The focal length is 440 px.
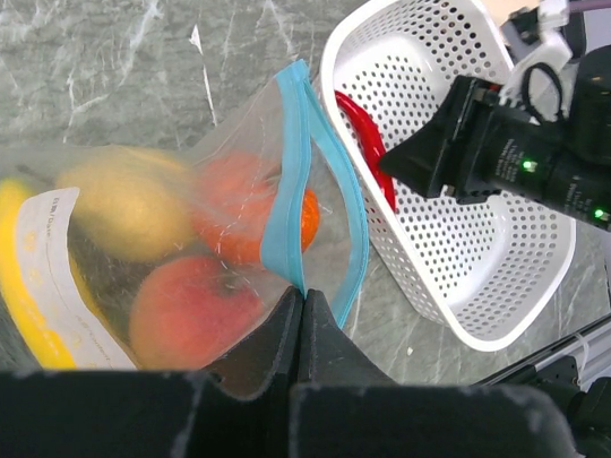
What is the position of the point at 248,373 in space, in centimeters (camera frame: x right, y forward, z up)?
(-1.0, 7.8, -2.6)

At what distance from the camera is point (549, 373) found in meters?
0.588

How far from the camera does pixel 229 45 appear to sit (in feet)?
1.366

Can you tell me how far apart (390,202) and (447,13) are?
21.1cm

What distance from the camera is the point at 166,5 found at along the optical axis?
0.393 m

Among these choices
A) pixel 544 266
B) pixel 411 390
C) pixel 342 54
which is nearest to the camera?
pixel 411 390

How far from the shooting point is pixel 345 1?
0.480 m

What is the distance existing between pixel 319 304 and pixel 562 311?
25.13 inches

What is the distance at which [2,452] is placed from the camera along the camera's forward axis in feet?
0.100

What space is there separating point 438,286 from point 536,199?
0.204m

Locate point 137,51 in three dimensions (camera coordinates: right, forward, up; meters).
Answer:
(-0.139, 0.378, 0.148)

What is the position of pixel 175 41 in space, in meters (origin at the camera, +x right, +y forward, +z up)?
(-0.112, 0.394, 0.163)

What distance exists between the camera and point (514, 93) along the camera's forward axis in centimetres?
33.6

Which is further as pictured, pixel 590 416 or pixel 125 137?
pixel 590 416

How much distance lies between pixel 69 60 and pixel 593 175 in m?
0.394

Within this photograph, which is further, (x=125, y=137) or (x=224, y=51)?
(x=224, y=51)

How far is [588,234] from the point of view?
67.3 cm

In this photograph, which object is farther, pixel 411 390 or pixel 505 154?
pixel 505 154

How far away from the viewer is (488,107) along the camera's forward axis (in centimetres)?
33.3

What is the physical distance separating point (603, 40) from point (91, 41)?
72.4cm

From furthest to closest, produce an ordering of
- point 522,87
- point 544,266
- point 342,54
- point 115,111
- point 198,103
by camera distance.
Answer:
point 544,266 → point 342,54 → point 198,103 → point 115,111 → point 522,87

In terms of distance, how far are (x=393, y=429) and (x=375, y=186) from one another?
35.1 centimetres

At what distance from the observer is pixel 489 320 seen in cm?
47.6
